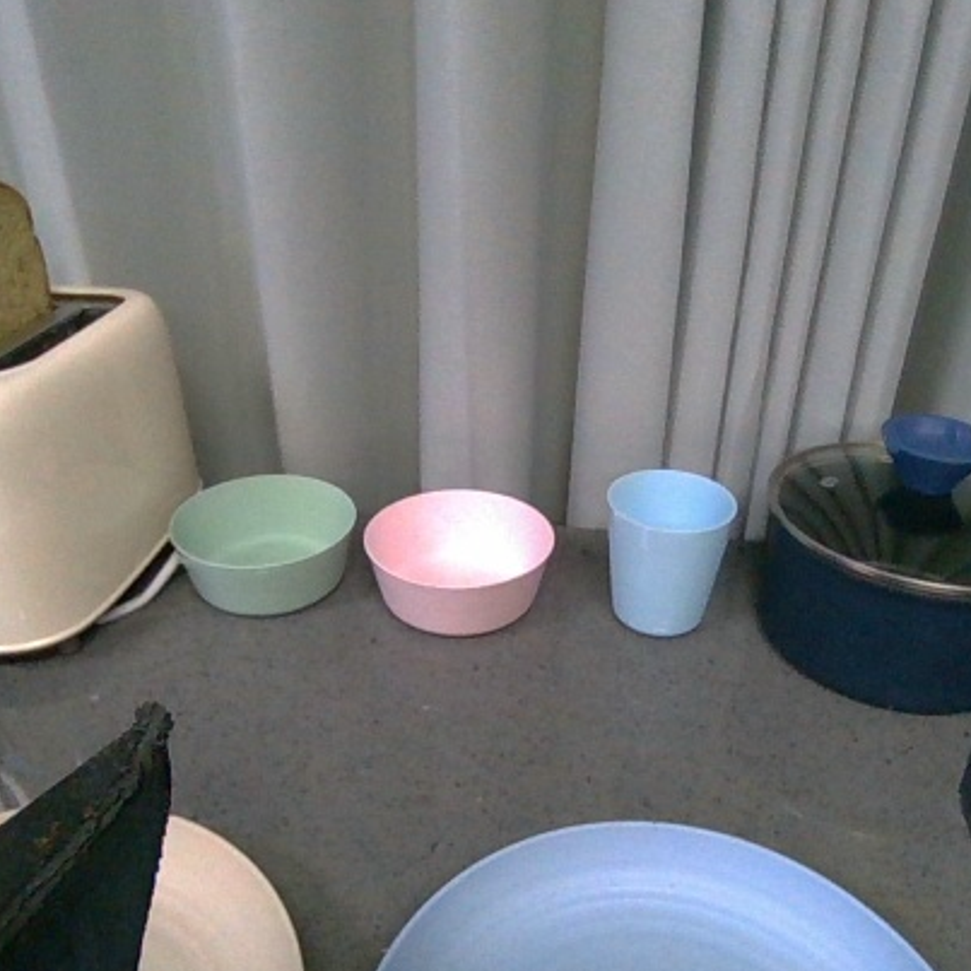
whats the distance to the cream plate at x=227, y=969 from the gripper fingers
approx. 32.0 centimetres
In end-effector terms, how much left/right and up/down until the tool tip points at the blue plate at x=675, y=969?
7.0 centimetres right, 27.2 centimetres down
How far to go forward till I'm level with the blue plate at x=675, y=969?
approx. 16.9 centimetres
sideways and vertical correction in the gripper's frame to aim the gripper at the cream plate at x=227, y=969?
10.5 centimetres left, 25.8 centimetres down
